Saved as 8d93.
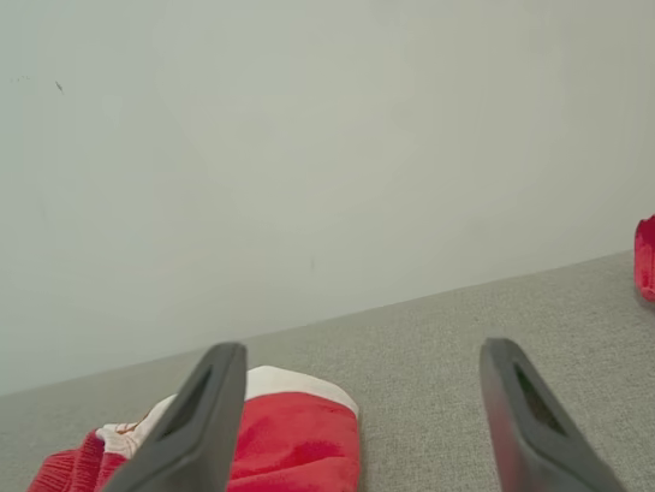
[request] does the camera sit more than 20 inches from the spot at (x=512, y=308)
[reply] no
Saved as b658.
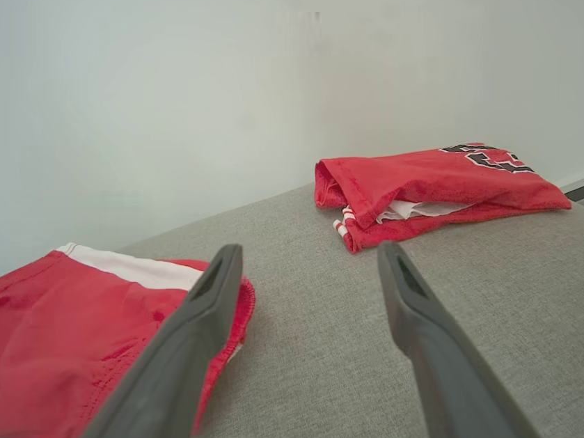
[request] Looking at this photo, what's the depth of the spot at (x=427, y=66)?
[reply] 24.0 inches
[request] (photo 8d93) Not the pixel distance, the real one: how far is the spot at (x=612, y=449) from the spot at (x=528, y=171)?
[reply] 15.8 inches
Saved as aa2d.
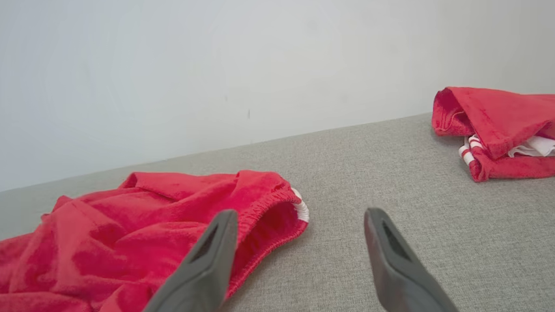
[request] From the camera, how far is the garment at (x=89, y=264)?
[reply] 8.4 inches
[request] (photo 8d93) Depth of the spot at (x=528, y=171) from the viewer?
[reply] 23.8 inches
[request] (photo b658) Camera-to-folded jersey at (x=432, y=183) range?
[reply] 11.2 inches
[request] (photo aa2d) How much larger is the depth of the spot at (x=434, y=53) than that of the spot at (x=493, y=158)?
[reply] 11.9 inches
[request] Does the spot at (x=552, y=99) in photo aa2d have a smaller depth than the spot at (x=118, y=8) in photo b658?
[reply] yes
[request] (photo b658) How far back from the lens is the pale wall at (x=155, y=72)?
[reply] 21.5 inches
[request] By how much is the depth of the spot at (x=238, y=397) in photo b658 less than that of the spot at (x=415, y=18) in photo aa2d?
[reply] 13.5 inches
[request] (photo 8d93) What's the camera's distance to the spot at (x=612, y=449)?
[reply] 9.7 inches
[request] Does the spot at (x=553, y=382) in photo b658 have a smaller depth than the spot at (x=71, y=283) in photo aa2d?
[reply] yes
